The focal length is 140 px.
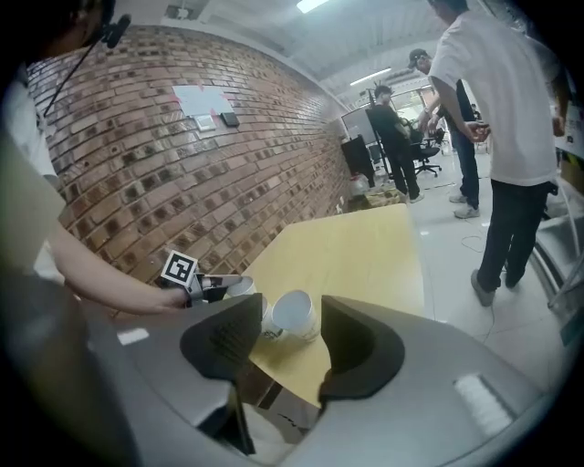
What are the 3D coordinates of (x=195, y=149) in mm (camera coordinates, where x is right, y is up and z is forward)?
(-405, 328, 468)

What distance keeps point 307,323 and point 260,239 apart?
0.535 m

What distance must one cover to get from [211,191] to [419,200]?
230.2 centimetres

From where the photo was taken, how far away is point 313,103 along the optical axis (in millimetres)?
1611

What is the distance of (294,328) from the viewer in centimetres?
18.3

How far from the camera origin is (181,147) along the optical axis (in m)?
0.421

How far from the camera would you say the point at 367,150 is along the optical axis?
197.0cm

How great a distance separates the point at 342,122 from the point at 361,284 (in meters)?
3.833

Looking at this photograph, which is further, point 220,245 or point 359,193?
point 359,193

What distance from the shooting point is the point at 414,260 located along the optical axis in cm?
24.8

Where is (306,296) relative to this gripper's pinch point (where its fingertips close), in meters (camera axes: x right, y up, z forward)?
(0.031, -0.065, 0.111)

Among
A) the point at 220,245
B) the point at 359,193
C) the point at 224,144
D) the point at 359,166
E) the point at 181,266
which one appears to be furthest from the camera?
the point at 359,166

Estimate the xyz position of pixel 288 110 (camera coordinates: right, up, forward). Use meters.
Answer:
(-0.029, 1.083, 1.066)

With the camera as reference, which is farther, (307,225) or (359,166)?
(359,166)

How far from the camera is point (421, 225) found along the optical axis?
3.788 feet

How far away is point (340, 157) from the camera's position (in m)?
2.055

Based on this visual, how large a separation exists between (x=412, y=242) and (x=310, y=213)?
821mm

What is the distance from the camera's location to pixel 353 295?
0.874 feet

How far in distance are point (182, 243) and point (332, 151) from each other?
2.019 metres

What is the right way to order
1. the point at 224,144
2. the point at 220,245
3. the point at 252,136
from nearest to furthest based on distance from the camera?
the point at 220,245 < the point at 224,144 < the point at 252,136

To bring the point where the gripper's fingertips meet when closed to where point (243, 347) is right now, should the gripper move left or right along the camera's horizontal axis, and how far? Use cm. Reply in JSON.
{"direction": "left", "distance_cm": 2.4}

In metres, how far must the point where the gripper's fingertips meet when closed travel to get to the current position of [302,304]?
0.131

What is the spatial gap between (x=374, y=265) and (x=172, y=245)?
61.7cm

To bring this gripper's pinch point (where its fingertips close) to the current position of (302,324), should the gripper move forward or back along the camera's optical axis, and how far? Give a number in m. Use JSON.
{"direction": "forward", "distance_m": 0.076}

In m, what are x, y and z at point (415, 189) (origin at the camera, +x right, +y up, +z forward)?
(1.694, 0.515, 1.484)

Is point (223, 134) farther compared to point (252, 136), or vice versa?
point (252, 136)

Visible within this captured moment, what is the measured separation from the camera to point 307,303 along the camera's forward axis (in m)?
0.205
